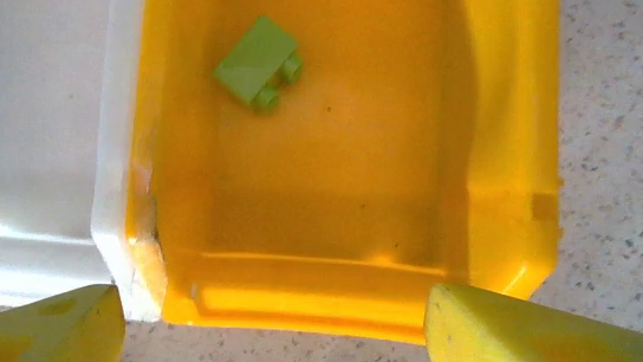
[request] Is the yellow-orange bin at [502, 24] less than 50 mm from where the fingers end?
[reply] no
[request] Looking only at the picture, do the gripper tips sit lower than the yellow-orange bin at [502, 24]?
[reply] yes
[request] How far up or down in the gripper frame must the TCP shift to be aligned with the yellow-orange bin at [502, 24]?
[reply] 39 mm up
